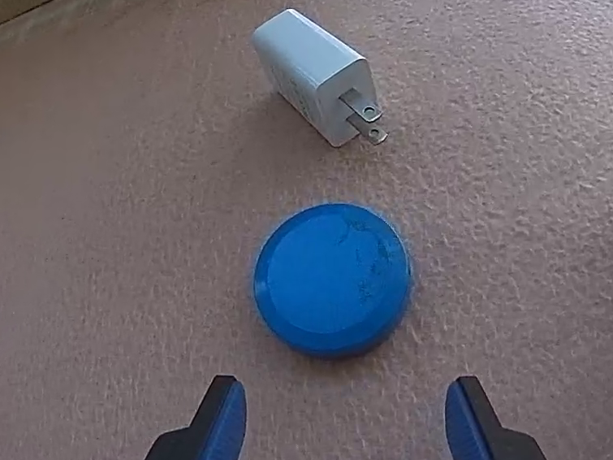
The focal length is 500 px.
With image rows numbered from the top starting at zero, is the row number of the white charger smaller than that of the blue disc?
Yes.
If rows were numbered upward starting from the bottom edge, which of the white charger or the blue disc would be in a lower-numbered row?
The blue disc.
